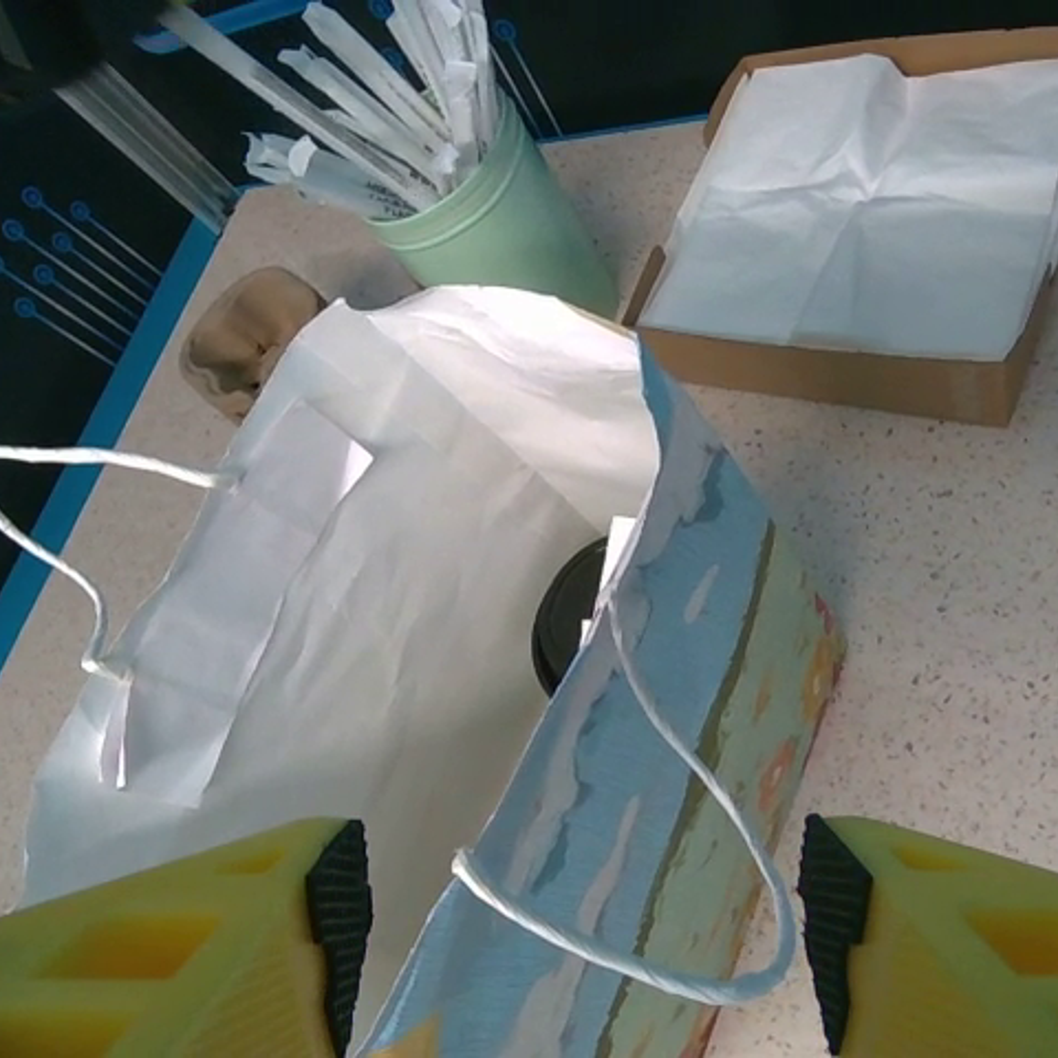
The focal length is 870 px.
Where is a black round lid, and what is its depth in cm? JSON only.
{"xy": [569, 605], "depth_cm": 35.0}
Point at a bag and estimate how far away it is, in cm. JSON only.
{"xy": [329, 660], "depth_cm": 31.4}
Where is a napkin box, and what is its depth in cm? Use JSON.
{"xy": [966, 391], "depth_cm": 41.5}
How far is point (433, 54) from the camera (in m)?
0.439
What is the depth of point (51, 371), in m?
0.811
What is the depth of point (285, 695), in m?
0.301
